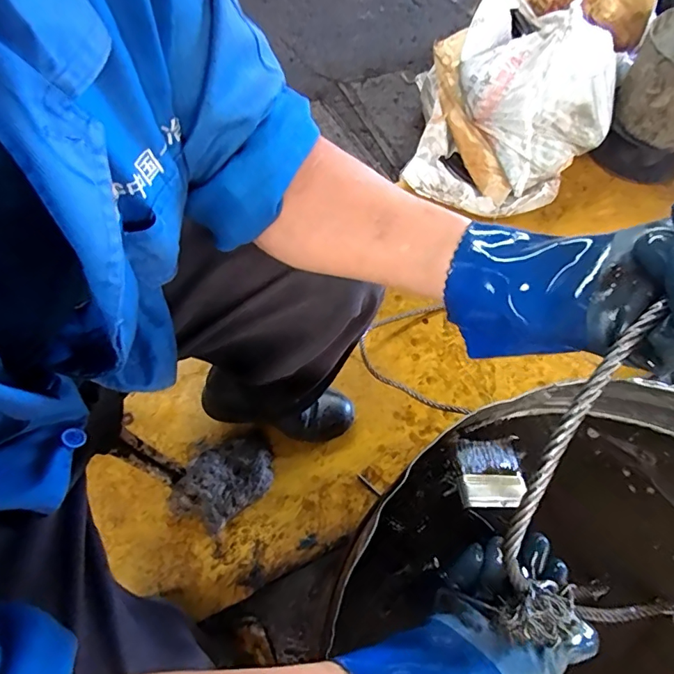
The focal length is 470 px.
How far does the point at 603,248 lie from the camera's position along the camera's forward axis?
1.021 feet

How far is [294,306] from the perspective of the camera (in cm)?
44.2

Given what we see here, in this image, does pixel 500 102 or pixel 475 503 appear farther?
pixel 500 102

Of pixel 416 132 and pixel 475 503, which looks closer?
pixel 475 503

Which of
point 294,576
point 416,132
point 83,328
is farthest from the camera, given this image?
point 416,132

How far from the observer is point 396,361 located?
0.977m

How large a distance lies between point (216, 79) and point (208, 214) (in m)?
0.096

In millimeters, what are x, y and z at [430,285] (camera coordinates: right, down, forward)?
(69, -38, 346)

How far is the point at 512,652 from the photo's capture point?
35.1 cm

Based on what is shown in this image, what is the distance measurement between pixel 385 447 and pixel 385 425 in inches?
1.70

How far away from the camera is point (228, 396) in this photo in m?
0.770

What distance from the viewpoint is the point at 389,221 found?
0.347 meters

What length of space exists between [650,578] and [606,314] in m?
0.351

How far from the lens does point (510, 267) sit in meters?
0.331

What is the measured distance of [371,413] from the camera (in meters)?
0.910

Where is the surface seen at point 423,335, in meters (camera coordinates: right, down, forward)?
(0.182, -0.004, 0.985)

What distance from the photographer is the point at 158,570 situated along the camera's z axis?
30.57 inches

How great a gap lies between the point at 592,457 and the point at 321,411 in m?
0.454

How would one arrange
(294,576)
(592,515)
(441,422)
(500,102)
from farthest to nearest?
(500,102) > (441,422) > (294,576) > (592,515)

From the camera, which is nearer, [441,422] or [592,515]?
[592,515]

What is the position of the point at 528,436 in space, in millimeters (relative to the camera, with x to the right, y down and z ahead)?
(221, 115, 540)

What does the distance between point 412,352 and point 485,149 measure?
0.539 metres

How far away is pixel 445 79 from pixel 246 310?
0.945 metres
